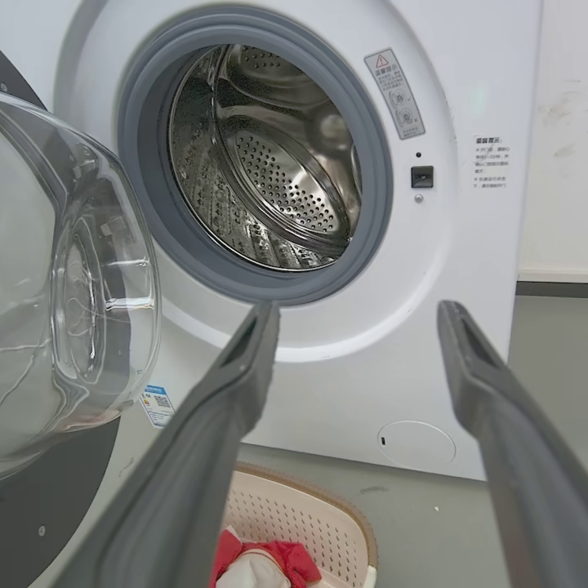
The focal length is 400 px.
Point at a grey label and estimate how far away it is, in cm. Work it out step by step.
Location: (395, 93)
Edges: (377, 52), (416, 137)
Apparent span = sqrt((416 - 377)^2 + (137 - 52)^2) = 94 px
True span ≈ 8.3 cm
Distance = focal length * true span / apparent span = 400 * 8.3 / 94 = 35.3 cm
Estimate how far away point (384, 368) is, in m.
0.533
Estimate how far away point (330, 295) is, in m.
0.520
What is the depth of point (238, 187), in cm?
87.3
